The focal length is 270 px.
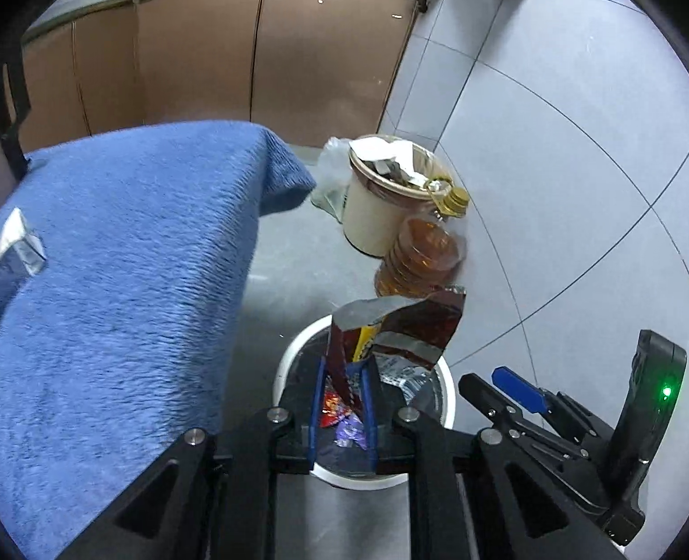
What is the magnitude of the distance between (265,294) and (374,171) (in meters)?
0.408

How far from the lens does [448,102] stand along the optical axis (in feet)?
1.999

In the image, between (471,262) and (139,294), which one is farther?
(471,262)

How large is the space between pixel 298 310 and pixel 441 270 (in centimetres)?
35.2

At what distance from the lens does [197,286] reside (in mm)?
142

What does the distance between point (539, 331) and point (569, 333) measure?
6.3 cm

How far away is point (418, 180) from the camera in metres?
0.671

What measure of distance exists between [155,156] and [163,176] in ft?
0.153

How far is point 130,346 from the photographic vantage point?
0.356 ft

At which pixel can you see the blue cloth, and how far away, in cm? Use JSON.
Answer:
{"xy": [124, 280], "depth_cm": 12.7}

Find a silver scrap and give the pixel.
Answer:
(22, 249)

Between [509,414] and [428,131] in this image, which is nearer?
[509,414]

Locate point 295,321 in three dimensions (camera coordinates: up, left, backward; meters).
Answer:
(-0.099, 0.118, -0.646)

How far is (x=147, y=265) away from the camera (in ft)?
0.449

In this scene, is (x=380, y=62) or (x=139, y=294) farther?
(x=380, y=62)

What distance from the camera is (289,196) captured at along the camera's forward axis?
1.112 feet

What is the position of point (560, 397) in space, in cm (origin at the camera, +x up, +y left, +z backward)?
(-9.7, -18.4, -16.0)

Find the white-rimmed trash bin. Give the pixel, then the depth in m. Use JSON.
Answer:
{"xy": [449, 392], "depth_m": 0.342}

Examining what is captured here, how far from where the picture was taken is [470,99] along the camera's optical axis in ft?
1.771

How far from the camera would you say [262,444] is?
62mm
